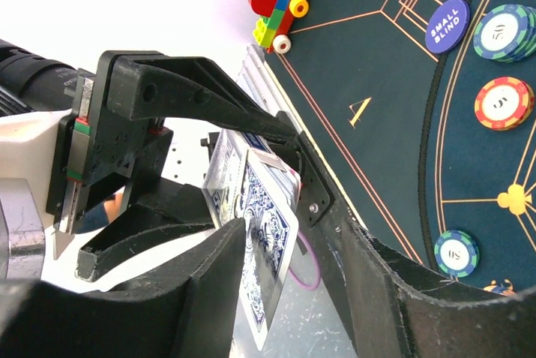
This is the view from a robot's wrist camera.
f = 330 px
Compute the distance between the fingertips and the blue-white chip at [456, 253]. Measure in m. Leave out the unit.

0.209

